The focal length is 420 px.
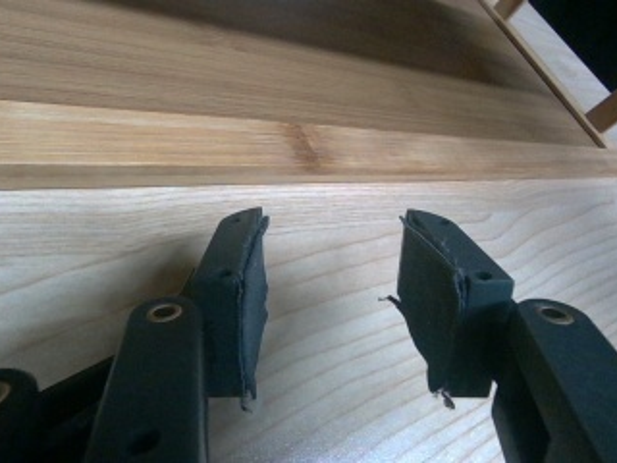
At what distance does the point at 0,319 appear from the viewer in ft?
0.271

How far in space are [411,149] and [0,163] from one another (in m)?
0.143

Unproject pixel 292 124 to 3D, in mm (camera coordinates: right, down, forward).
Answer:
(-6, -38, 147)

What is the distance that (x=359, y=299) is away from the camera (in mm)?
133

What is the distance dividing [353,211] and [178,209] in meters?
0.065

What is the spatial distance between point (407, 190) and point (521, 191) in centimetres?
9.0

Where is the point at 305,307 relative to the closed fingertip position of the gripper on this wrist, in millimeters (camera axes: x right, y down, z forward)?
(-7, 15, 8)

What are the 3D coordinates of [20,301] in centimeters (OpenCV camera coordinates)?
(-6.1, 1.5, 8.6)

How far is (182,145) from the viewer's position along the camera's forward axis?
0.386ft

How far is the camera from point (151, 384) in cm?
5.5

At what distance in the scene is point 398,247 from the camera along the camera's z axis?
6.10 inches

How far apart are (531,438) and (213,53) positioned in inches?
6.09

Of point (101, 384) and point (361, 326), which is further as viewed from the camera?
point (361, 326)

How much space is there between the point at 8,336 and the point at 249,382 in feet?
0.165

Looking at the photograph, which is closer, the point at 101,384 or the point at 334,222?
the point at 101,384

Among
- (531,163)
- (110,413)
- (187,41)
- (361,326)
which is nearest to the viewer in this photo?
(110,413)

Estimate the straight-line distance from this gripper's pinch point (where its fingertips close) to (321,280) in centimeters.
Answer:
1.9

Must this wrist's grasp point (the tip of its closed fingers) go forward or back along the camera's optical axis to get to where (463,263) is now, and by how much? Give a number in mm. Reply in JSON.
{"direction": "back", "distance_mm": 34}

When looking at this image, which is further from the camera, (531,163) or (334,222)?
(531,163)

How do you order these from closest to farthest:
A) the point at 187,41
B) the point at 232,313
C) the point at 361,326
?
the point at 232,313 < the point at 361,326 < the point at 187,41

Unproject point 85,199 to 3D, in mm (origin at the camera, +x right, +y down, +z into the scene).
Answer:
(-57, -8, 105)

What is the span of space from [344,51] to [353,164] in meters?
0.090

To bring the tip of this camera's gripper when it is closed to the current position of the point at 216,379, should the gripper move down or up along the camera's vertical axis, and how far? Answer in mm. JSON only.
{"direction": "down", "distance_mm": 20}

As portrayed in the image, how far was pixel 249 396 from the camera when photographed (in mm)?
98

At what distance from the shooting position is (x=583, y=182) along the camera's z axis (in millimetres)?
284

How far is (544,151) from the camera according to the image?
0.822 feet

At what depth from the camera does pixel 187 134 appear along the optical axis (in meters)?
0.121
